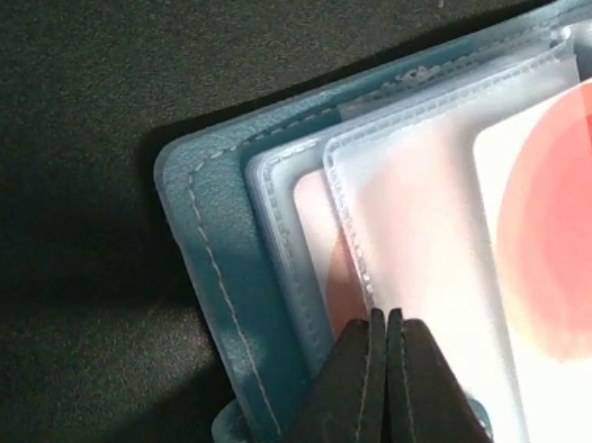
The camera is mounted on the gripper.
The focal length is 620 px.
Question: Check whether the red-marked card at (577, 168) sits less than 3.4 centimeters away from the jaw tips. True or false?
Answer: False

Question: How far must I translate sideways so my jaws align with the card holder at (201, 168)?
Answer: 2.6 centimeters to the left

